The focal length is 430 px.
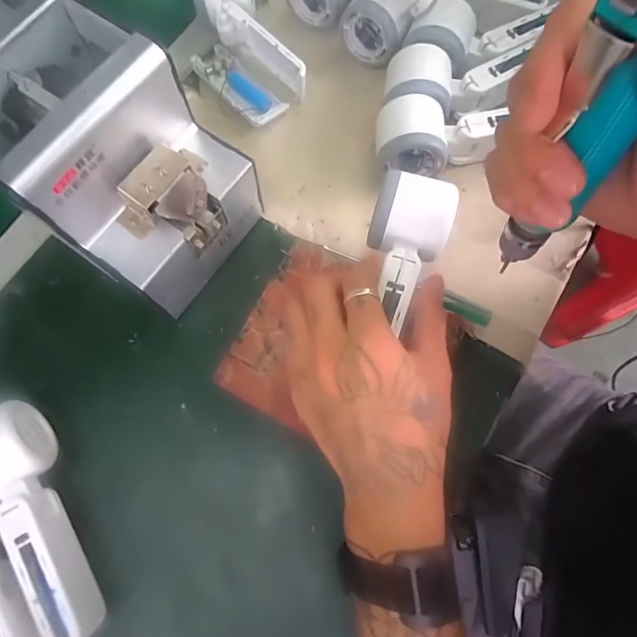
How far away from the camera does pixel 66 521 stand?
1.001 feet

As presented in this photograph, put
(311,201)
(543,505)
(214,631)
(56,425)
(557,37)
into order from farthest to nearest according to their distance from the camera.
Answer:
1. (543,505)
2. (311,201)
3. (56,425)
4. (214,631)
5. (557,37)

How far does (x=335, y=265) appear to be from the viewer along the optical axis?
1.073ft

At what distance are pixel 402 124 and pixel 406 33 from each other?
9.2cm

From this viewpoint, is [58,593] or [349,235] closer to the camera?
[58,593]

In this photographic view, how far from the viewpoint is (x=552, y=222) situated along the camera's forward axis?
194 millimetres

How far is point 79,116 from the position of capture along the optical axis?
24.1 cm

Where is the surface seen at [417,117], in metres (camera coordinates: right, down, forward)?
(0.083, -0.170, 0.363)

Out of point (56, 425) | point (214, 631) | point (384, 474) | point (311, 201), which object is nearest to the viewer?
point (384, 474)

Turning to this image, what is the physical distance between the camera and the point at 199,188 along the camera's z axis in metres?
0.29

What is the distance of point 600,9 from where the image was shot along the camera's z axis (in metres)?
0.14

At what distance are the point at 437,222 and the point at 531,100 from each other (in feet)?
0.45

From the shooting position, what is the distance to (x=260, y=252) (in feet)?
1.22

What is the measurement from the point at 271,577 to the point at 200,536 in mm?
59

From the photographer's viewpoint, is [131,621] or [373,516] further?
[131,621]

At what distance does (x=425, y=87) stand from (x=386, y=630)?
37.8 centimetres

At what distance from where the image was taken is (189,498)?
0.32m

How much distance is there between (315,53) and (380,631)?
0.48 meters

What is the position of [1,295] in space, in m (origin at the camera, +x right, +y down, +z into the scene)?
(-0.271, -0.020, 0.360)

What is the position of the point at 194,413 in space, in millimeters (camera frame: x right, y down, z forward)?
(-99, 76, 339)

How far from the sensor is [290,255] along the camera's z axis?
0.33 m

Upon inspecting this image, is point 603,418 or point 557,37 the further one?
point 603,418

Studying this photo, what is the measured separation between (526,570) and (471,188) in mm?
353
